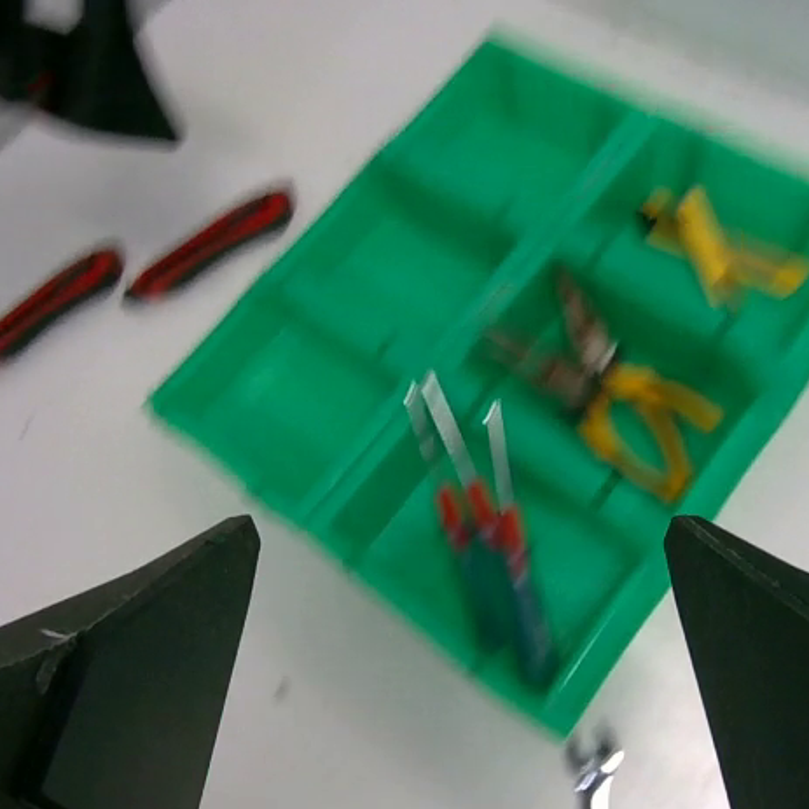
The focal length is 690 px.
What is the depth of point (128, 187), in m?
0.598
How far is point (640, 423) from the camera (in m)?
0.443
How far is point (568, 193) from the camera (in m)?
0.436
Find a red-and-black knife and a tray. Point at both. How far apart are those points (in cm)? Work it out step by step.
Red-and-black knife: pixel (261, 217), depth ~ 54.4 cm
Tray: pixel (521, 175), depth ~ 53.7 cm
Difference across the image ~ 20.8 cm
Depth difference = 54.4 - 53.7 = 0.7 cm
Straight-line distance = sqrt(difference across the image**2 + depth difference**2) = sqrt(20.8**2 + 0.7**2) = 20.8 cm
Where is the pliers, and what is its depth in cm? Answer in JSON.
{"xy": [591, 383], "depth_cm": 40.4}
